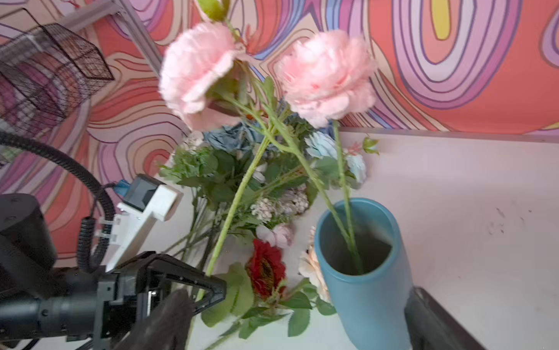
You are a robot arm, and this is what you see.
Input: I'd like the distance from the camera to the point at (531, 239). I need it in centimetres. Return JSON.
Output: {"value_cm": 34.7}
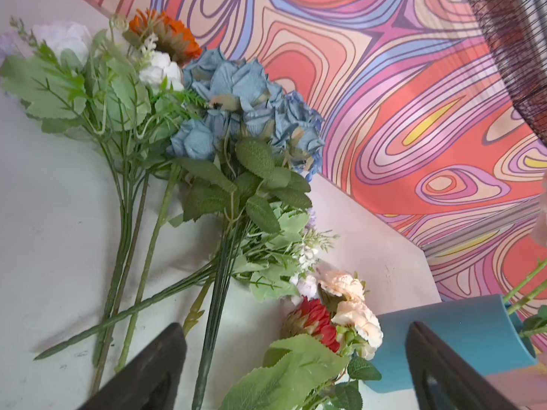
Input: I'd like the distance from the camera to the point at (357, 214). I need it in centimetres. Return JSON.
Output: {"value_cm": 63.5}
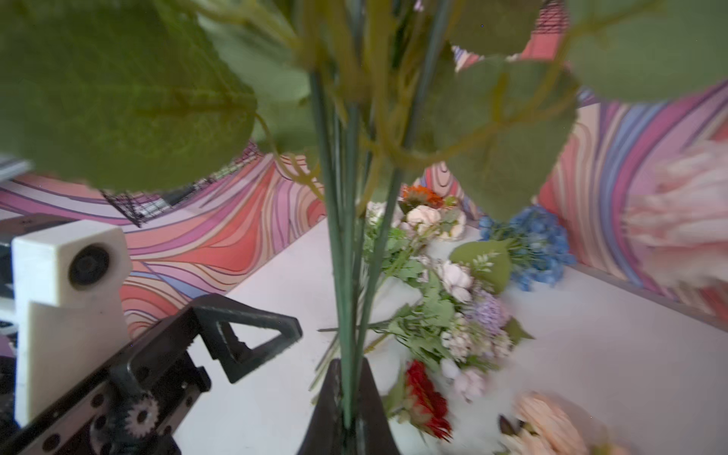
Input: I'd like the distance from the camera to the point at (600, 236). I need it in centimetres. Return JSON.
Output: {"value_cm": 44.2}
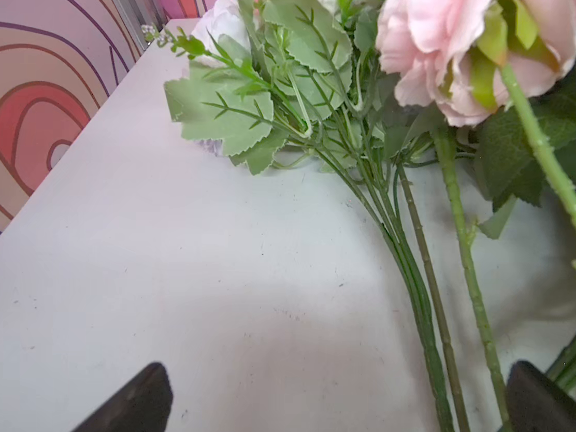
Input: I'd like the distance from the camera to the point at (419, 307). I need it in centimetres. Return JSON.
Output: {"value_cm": 15.3}
